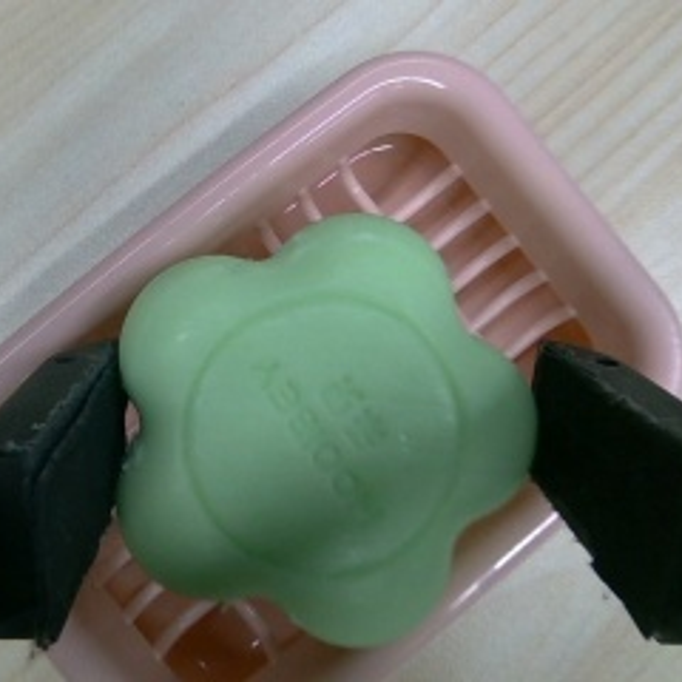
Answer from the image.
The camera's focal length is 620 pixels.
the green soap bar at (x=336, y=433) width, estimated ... 4.9 centimetres
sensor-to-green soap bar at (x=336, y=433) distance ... 7.3 centimetres
